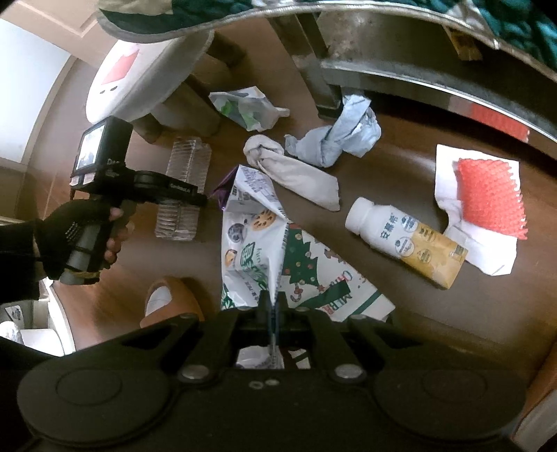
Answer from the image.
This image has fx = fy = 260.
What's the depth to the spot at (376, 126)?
29.8 centimeters
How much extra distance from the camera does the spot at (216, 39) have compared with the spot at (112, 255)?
10.8 centimeters
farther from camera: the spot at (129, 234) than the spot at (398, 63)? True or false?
true
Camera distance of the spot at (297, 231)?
30.1 centimeters
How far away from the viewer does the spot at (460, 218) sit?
23.8 centimeters
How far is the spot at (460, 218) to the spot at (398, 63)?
18.1 centimeters
